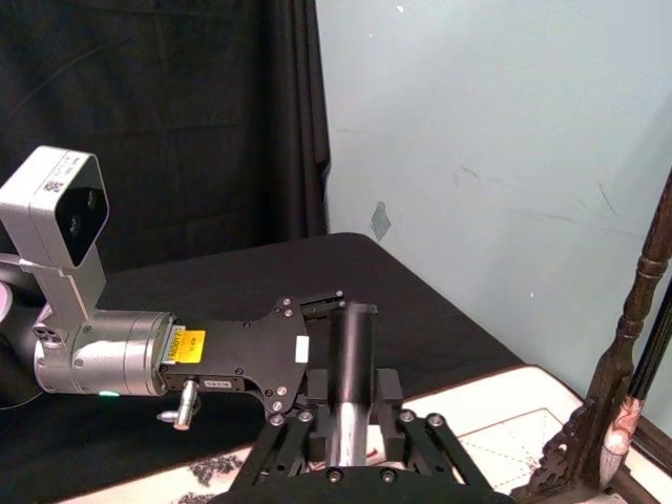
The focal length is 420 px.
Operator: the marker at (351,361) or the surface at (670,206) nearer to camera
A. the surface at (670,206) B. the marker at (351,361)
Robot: B. the marker at (351,361)
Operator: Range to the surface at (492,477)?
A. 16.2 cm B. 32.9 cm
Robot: B. 32.9 cm
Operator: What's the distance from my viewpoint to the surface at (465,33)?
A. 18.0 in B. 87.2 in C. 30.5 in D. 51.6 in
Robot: A. 18.0 in
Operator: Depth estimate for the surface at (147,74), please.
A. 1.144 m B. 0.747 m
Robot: B. 0.747 m
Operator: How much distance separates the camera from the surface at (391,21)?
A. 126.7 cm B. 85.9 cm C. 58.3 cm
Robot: C. 58.3 cm
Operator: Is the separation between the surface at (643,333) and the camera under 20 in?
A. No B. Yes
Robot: B. Yes
